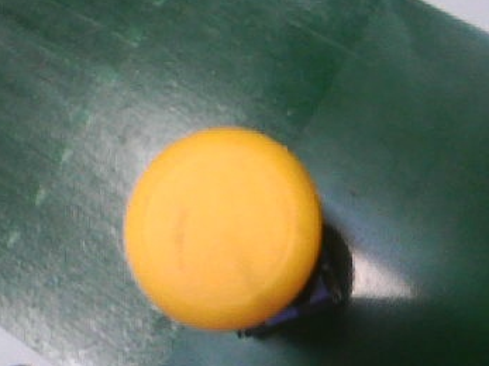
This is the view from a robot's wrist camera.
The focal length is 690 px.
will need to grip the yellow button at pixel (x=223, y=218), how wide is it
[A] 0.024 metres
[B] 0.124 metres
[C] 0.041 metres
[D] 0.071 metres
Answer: C
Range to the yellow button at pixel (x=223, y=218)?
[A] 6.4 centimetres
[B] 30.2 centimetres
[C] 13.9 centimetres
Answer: C
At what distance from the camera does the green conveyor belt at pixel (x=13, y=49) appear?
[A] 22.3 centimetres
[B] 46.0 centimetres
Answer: A
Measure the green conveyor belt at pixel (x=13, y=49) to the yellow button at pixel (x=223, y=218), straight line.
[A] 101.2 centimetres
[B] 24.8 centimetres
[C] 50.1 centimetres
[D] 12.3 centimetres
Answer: D
